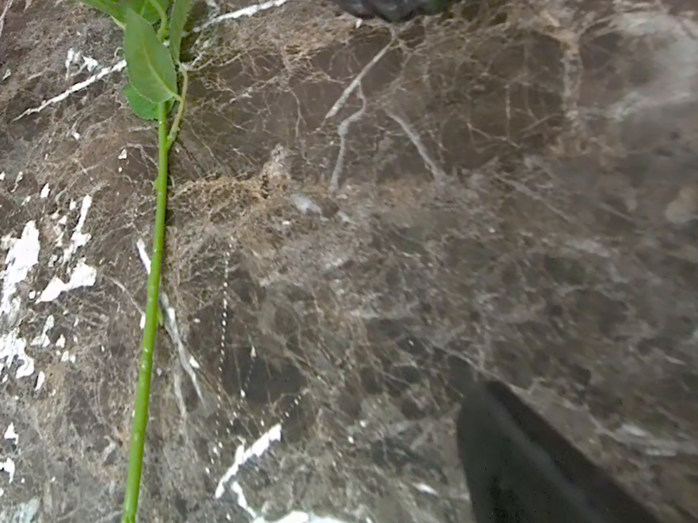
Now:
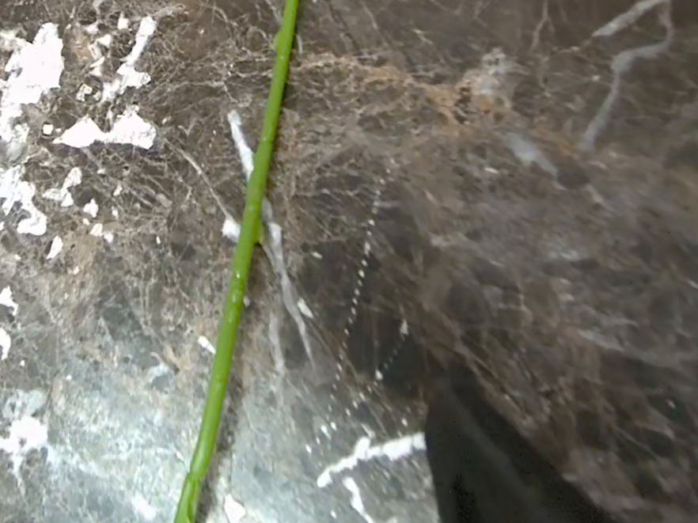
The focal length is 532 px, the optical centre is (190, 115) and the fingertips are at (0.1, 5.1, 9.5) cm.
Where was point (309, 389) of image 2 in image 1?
[203, 422]
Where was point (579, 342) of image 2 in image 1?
[352, 320]
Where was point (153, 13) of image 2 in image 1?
[89, 192]
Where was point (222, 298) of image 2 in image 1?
[142, 375]
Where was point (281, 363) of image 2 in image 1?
[184, 410]
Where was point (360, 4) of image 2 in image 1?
[202, 144]
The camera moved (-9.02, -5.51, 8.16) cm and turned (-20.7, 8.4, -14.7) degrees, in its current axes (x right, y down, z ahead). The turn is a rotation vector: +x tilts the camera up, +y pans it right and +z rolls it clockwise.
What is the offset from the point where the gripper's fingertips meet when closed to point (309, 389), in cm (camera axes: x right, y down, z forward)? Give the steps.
Match in image 1: (203, 422)
Lens distortion: small
Corrected for the turn = (203, 422) rotated by (20.7, -8.4, 14.7) degrees = (81, 191)
Disparity in x = 81 − 309 = -228 px
Pixels from centre = 81 − 190 = -109 px
Depth = (focal length × move right − pixels from centre × move ahead) / disparity = (532 × (-9.02) − (-109) × 8.16) / (-228) = (-4798.64 − (-889.44)) / (-228) = -3909.2 / (-228) = 17.1 cm
Right of the camera ≈ 3.9 cm
Down from the camera ≈ 8.2 cm
From the fingertips = (right, down, depth) − fingertips = (3.9, 8.2, 17.1) − (0.1, 5.1, 9.5) = (3.8, 3.1, 7.6) cm
Would closing now pinch that exact spot? no
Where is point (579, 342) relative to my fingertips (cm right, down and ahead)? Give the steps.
Match in image 1: (352, 320)
Lens distortion: small
Corrected for the turn = (352, 320) rotated by (20.7, -8.4, 14.7) degrees = (233, 138)
Disparity in x = 233 − 579 = -346 px
Pixels from centre = 233 − 190 = 43 px
Depth = (focal length × move right − pixels from centre × move ahead) / disparity = (532 × (-9.02) − 43 × 8.16) / (-346) = (-4798.64 − 350.88) / (-346) = -5149.52 / (-346) = 14.9 cm
Right of the camera ≈ 10.9 cm
Down from the camera ≈ 5.9 cm
From the fingertips = (right, down, depth) − fingertips = (10.9, 5.9, 14.9) − (0.1, 5.1, 9.5) = (10.8, 0.8, 5.4) cm
Would closing now pinch that exact spot? no
